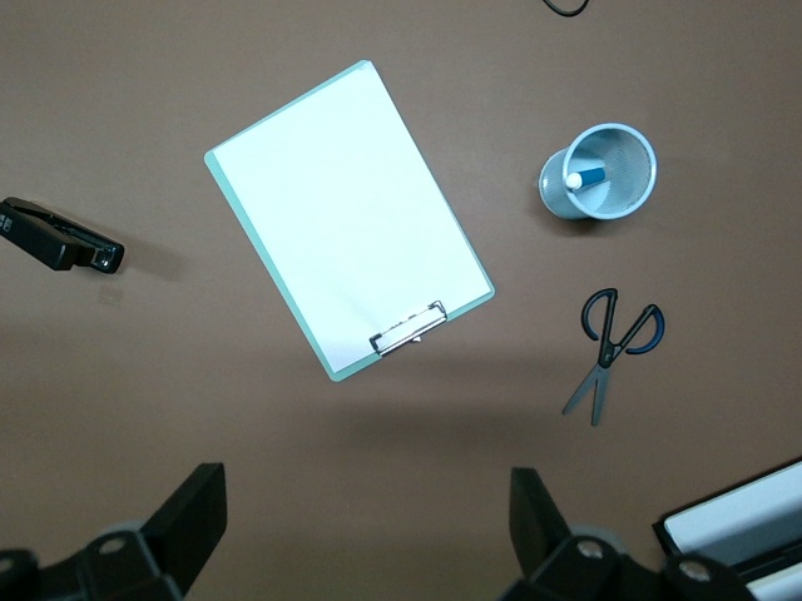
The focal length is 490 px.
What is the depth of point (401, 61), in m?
0.549
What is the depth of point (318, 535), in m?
0.601
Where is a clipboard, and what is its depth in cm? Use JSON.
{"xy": [347, 212], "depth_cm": 56.4}
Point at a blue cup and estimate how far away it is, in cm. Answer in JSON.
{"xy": [632, 192], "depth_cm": 48.6}
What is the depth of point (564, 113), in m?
0.549
